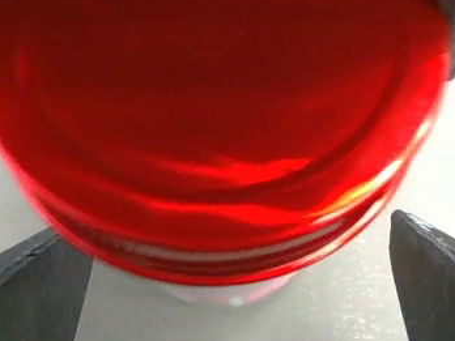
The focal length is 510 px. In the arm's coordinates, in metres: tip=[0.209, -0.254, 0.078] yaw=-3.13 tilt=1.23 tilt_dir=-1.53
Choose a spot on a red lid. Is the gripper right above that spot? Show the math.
Red lid: pixel (209, 33)
Going straight down, the gripper lands at: (238, 227)
Offset right in the picture ≈ 0.003 m
Offset up in the picture ≈ 0.005 m
Picture right, in the arm's axes = (cos(yaw), sin(yaw)) = (cos(-3.13), sin(-3.13)) = (-1.000, -0.012)
Picture up, in the arm's axes = (-sin(yaw), cos(yaw)) = (0.012, -1.000)
Move = offset right * picture right + offset up * picture up = 0.003 * (-1.000, -0.012) + 0.005 * (0.012, -1.000) = (-0.003, -0.005) m
New position = tip + move = (0.209, -0.254) + (-0.003, -0.005) = (0.206, -0.259) m
Distance to move = sqrt((-0.003)^2 + (-0.005)^2) = 0.006 m
Lined up (within 0.02 m)? 0.006 < 0.02, so yes
